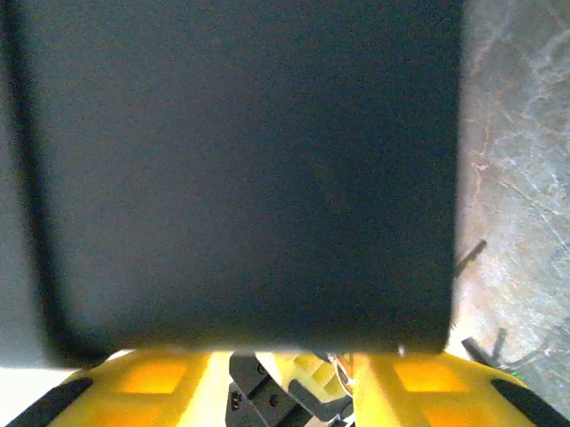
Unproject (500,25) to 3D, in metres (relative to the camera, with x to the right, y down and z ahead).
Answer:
(0.056, -0.049, 0.091)

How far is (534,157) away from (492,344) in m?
0.265

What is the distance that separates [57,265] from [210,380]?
3.8 centimetres

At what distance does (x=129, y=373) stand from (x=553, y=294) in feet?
0.533

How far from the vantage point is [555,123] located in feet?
0.298

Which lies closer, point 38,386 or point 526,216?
point 526,216

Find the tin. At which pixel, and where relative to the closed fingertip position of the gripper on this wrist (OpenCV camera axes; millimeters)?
[240,179], offset (-7, -40, -42)

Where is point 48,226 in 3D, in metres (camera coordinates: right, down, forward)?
(-0.037, 0.002, 0.052)

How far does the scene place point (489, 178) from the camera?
5.68 inches

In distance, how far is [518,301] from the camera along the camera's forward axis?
0.189 metres

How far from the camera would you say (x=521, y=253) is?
153 millimetres

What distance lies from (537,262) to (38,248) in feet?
0.555

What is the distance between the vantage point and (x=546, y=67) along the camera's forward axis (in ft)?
0.274

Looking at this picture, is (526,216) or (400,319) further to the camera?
(526,216)

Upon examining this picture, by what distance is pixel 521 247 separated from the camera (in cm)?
15.0

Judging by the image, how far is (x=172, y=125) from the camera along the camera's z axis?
51 mm

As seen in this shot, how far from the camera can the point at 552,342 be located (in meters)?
0.174

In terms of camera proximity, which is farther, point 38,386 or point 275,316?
point 38,386
